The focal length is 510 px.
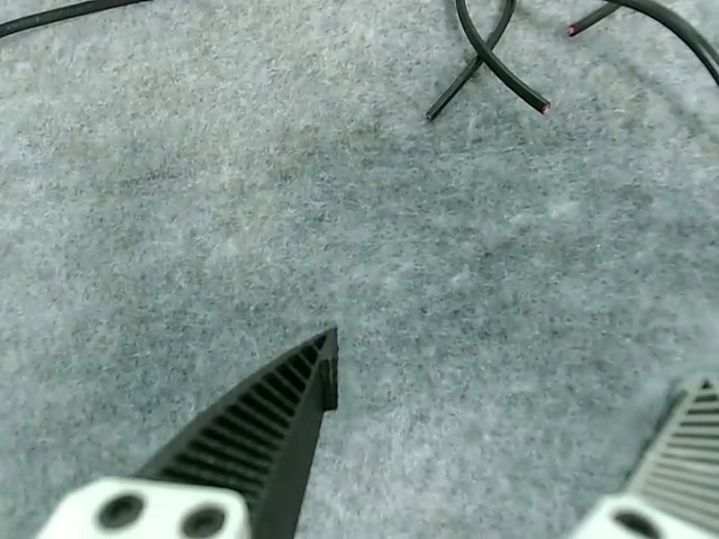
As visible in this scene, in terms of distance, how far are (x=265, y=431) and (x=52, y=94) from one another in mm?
214

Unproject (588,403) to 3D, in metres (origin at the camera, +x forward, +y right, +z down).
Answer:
(0.156, 0.070, 0.041)

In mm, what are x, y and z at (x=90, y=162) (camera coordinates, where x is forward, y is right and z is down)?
(218, -115, -46)

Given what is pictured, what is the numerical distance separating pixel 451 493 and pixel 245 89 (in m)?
0.171

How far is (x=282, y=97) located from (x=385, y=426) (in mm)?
133

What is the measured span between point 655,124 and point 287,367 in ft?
0.487

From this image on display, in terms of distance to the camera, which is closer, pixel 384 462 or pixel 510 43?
pixel 384 462

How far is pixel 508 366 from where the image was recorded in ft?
0.536

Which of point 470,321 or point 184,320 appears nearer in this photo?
point 470,321

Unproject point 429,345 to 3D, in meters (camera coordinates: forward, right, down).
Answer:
(0.169, 0.024, 0.025)

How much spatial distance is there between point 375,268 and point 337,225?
2.3 cm

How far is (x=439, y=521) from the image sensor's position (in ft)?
0.514

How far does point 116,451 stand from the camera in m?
0.183

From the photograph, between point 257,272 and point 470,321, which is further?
point 257,272

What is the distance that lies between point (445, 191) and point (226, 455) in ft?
0.405

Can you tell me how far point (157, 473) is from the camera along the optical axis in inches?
3.20

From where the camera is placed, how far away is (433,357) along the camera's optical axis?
16.8 centimetres

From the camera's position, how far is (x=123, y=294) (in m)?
0.199

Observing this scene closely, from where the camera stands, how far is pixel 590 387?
0.157 m

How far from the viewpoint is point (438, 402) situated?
6.48 inches

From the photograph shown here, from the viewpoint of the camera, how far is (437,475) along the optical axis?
0.160m
